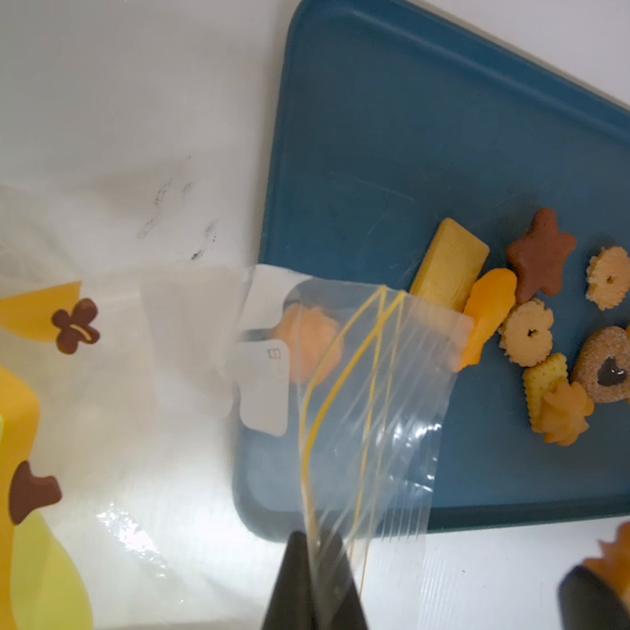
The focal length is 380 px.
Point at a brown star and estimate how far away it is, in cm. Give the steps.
Position in the image: (537, 255)
Endpoints: (534, 216), (551, 296)
Span in the image = √((551 - 534)² + (296 - 216)²) = 82 px
Real span ≈ 4.7 cm
Depth = focal length · real span / span in the image = 380 · 4.7 / 82 = 21.8 cm
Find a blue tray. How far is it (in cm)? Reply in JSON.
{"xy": [428, 128], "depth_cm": 20.8}
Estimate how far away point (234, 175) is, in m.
0.181
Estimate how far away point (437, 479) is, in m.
0.246
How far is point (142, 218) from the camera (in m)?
0.171
